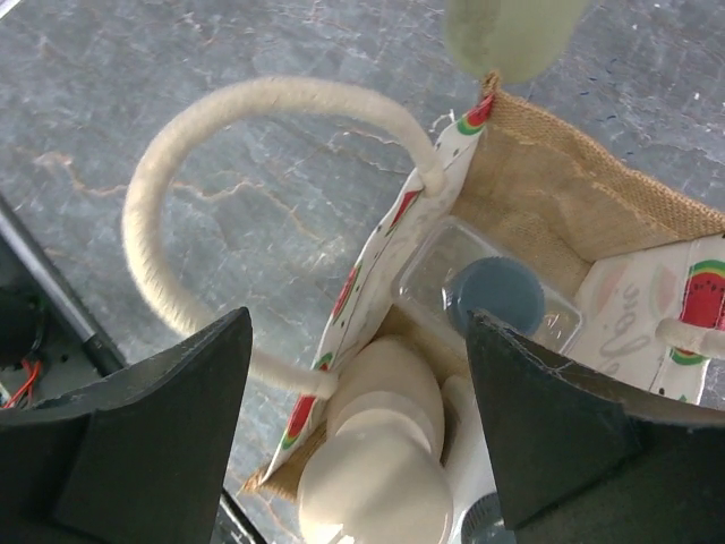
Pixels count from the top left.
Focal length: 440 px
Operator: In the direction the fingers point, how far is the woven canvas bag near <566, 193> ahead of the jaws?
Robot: About 112mm
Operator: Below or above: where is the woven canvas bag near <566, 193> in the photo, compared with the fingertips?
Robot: Above
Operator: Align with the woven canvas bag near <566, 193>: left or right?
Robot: Right
